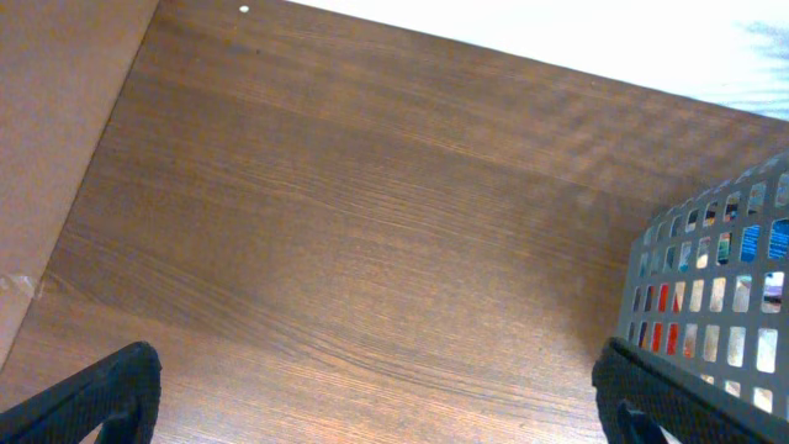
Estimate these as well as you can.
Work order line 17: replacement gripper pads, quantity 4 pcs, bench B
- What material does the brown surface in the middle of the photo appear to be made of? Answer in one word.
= Wood
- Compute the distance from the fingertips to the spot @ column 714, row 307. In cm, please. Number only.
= 30
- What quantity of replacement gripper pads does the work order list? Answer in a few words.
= 4 pcs
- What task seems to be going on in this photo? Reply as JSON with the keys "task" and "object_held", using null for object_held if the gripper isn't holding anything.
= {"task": "moving a gripper over a table, with nothing picked up yet", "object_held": null}
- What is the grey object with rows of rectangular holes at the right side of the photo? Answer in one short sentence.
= It is a grey basket with colourful items inside.
